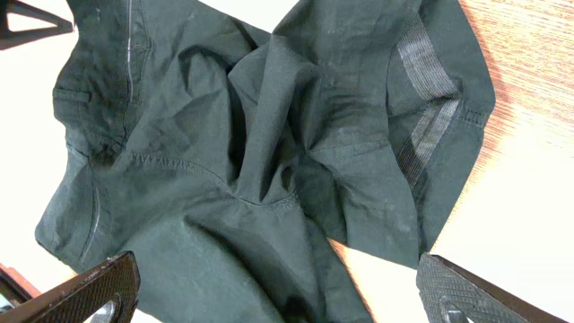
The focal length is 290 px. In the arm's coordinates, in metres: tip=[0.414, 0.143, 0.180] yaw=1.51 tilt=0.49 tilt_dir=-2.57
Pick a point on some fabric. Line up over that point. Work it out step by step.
Fabric: pixel (262, 143)
Going straight down, the gripper lands at: (344, 192)
Offset right in the image ~ -0.052 m
Offset up in the image ~ 0.043 m
Image right, in the arm's axes = (cos(yaw), sin(yaw)) = (cos(1.51), sin(1.51)) = (0.061, 0.998)
Image up, in the arm's axes = (-sin(yaw), cos(yaw)) = (-0.998, 0.061)
Move = offset right * image right + offset up * image up = -0.052 * (0.061, 0.998) + 0.043 * (-0.998, 0.061) = (-0.046, -0.049) m
Target = tip + move = (0.414, 0.143) + (-0.046, -0.049) = (0.368, 0.094) m
Distance to move = sqrt((-0.046)**2 + (-0.049)**2) = 0.067 m
Lined up before moving (within 0.02 m)? 0.067 >= 0.02, so no
